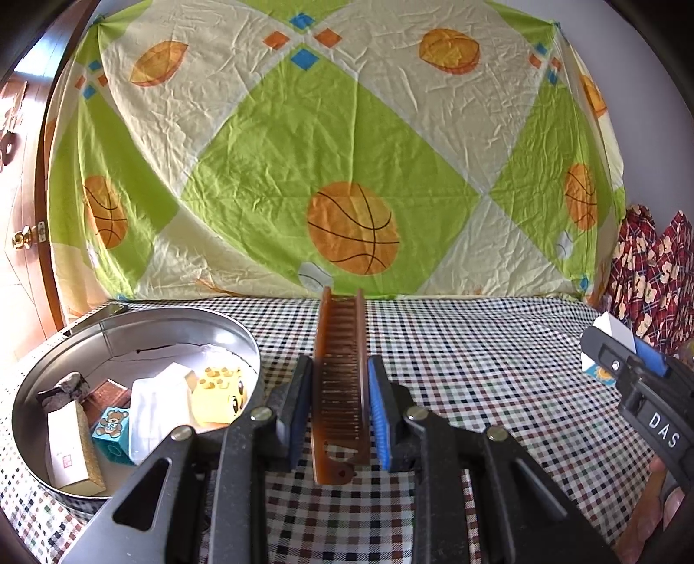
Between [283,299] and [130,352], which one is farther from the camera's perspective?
[283,299]

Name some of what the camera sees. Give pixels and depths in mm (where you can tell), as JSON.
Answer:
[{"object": "teal bear cube", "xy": [112, 427]}, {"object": "basketball-print sheet", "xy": [347, 152], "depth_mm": 371}, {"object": "yellow toy block", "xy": [221, 395], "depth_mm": 181}, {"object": "gold-edged box", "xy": [72, 451]}, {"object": "round metal tin", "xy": [182, 319], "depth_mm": 280}, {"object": "brown folding comb", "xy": [341, 382], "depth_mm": 112}]

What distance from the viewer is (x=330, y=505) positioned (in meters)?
0.137

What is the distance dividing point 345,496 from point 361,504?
0.041 feet

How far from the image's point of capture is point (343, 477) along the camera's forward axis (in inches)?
3.69

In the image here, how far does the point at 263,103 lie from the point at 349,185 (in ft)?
0.668

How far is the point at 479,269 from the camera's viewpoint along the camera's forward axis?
46.4cm

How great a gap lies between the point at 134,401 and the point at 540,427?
1.202 ft

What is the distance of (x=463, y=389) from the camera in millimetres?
251

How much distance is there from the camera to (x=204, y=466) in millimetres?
63

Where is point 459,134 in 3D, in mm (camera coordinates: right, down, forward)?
(209, -281, 363)

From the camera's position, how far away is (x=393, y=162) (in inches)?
15.00

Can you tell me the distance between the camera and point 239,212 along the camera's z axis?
1.327ft

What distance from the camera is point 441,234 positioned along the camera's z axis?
0.434 meters

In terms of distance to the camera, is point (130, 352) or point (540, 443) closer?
point (540, 443)

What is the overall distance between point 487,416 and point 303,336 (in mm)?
251

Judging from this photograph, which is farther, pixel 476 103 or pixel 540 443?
pixel 476 103

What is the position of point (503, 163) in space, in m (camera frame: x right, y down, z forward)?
(0.306, -0.248, 0.380)
